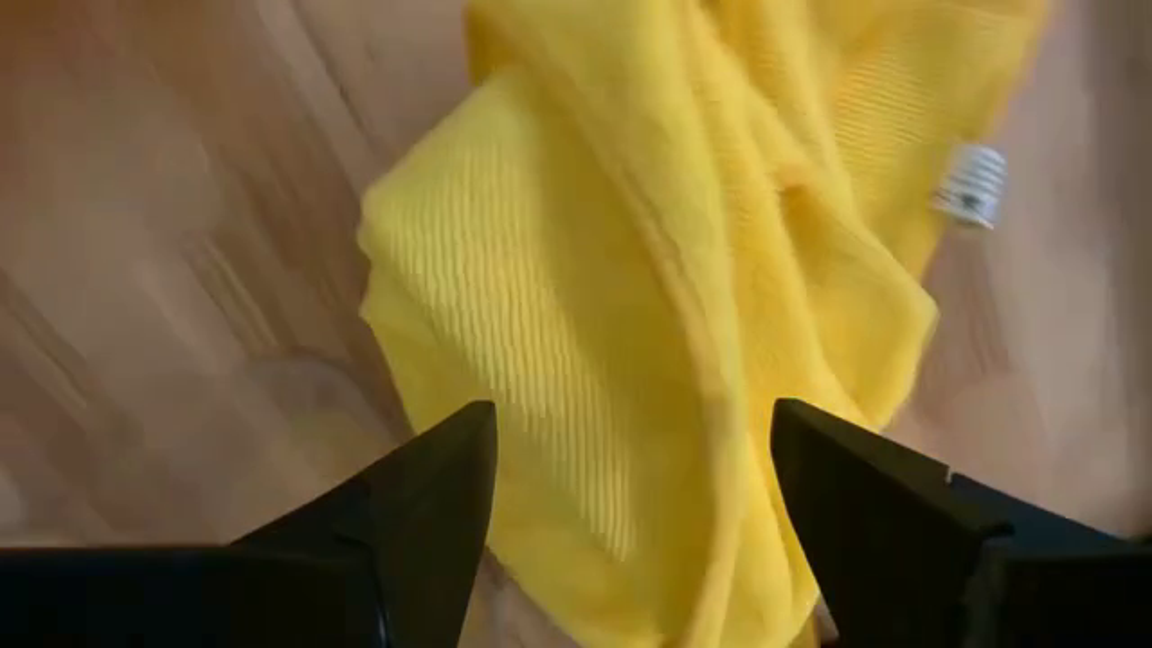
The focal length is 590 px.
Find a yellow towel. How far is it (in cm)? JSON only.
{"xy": [782, 110], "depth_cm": 14.9}
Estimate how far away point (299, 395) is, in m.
0.201
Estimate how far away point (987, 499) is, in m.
0.068
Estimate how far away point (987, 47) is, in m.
0.157
